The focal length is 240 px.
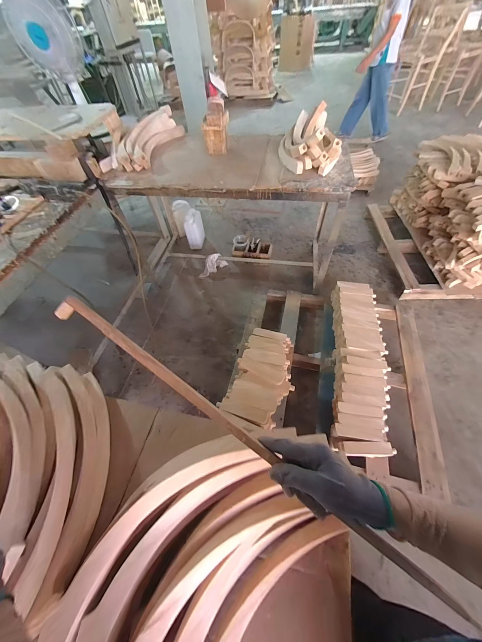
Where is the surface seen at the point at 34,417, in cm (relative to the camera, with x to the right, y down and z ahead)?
(-51.4, 23.9, 59.3)

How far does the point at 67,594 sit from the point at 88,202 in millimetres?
1461

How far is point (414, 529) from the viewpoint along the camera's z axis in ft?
0.871

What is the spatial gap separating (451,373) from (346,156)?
4.369ft

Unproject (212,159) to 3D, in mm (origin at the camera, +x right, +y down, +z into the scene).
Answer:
(-157, -881, 1309)

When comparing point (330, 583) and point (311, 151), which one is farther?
point (311, 151)

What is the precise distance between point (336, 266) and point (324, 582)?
1.774 m

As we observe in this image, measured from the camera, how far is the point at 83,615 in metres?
0.394

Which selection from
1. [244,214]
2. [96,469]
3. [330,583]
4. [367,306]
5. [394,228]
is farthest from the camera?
[244,214]

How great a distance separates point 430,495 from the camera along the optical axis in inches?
39.09

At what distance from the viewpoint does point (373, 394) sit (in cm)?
106.5

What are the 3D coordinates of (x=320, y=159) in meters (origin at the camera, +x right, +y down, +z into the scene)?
(0.354, -0.722, 1.072)

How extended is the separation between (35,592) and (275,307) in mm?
1518

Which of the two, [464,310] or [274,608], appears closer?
[274,608]

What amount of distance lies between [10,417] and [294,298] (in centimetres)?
139.9

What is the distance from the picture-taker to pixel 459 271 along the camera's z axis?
1475 millimetres

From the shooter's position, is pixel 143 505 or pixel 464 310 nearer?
pixel 143 505

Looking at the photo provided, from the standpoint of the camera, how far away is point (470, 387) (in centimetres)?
134.2

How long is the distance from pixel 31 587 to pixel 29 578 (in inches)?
0.63

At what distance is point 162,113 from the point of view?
4.922 ft

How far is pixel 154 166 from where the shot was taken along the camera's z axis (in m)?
1.333

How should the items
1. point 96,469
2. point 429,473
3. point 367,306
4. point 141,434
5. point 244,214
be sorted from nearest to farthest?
point 96,469 < point 141,434 < point 429,473 < point 367,306 < point 244,214

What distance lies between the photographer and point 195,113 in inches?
84.52
